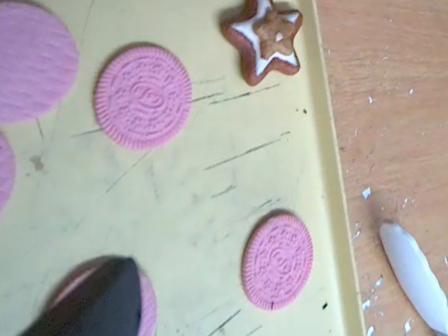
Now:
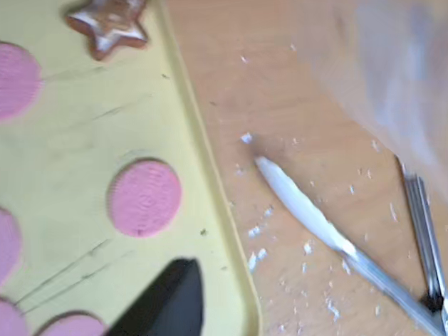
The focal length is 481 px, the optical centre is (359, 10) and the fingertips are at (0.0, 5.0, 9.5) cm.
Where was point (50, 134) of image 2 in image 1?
[194, 171]
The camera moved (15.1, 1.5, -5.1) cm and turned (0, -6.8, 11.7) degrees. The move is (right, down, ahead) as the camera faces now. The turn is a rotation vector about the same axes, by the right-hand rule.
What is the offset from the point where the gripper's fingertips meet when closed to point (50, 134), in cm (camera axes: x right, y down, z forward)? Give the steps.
Match in image 1: (194, 171)
Lens distortion: small
Corrected for the turn = (194, 171) rotated by (0, 6.8, -11.7) degrees = (290, 190)
Parallax in x = 290 - 50 = 240 px
Pixels from centre = 290 - 359 = -69 px
Depth = (focal length · move right - pixels from centre · move ahead) / parallax = (481 · 15.1 - (-69) · (-5.1)) / 240 = (7263.1 - 351.9) / 240 = 6911.2 / 240 = 28.8 cm
Right of the camera ≈ -18.6 cm
Down from the camera ≈ 7.0 cm
Offset = (right, down, depth) - fingertips = (-18.6, 7.0, 28.8) - (0.0, 5.0, 9.5) = (-18.6, 2.0, 19.3) cm
Between the fingers? no
